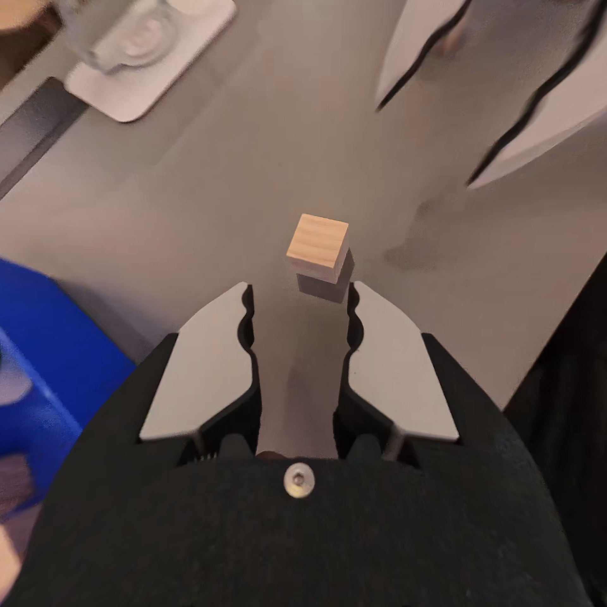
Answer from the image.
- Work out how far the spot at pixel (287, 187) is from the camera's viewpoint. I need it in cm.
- Approximately 25.9 cm
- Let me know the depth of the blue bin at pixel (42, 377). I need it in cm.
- Approximately 13.6 cm
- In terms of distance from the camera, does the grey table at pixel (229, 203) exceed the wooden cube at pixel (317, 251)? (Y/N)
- Y
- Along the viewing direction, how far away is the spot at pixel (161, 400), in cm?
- Approximately 6.8 cm
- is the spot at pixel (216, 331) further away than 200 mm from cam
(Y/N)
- N
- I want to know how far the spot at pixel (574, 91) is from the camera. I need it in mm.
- Approximately 105 mm
